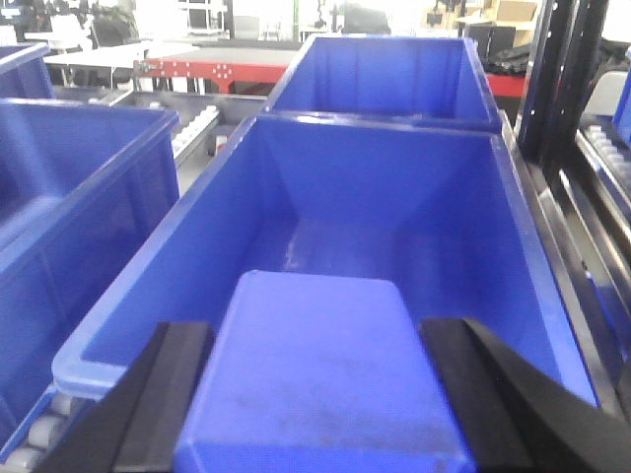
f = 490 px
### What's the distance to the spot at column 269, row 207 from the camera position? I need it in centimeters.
75.9 centimetres

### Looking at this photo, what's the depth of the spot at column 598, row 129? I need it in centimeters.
107.9 centimetres

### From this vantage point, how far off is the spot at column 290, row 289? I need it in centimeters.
10.6 centimetres

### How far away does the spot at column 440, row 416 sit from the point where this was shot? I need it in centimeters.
7.4 centimetres

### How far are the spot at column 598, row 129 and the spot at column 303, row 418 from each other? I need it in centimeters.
120.4 centimetres

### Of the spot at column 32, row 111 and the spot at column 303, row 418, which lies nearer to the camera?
the spot at column 303, row 418

